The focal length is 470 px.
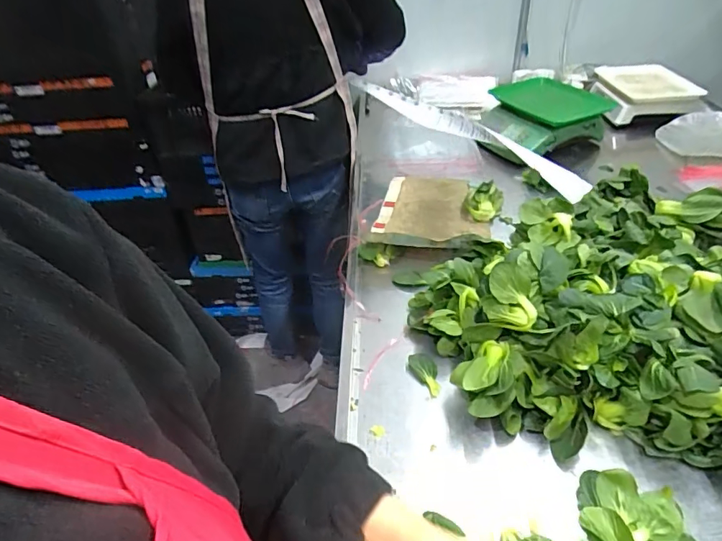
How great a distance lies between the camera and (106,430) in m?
0.205

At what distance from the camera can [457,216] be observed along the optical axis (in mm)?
1058

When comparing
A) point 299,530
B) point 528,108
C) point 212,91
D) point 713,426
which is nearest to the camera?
point 299,530

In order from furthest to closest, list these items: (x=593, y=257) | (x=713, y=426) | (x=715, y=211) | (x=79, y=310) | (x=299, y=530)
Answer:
(x=715, y=211) → (x=593, y=257) → (x=713, y=426) → (x=299, y=530) → (x=79, y=310)

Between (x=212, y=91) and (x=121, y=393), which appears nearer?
(x=121, y=393)

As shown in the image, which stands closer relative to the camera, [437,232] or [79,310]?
[79,310]

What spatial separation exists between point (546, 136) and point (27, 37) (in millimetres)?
1311

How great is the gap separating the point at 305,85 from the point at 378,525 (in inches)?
36.23

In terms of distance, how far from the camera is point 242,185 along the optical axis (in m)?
1.172

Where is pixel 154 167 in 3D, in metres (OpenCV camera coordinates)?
(-0.617, -0.306, 1.410)

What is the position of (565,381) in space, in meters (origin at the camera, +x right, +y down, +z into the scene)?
(0.264, 0.143, 0.608)

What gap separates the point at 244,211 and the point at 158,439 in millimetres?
1075

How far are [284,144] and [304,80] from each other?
0.576 ft

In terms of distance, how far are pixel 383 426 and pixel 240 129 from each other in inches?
29.43

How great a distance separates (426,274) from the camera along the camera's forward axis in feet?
2.701

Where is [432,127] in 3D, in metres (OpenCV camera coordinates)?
(0.215, -0.430, 1.422)

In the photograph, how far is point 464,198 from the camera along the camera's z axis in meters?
1.062

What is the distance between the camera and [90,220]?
9.59 inches

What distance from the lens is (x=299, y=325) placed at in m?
1.859

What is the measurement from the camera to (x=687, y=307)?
62.5 centimetres

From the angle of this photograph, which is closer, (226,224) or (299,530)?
(299,530)

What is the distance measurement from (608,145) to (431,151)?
0.521m

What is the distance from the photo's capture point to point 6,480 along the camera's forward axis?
160 mm
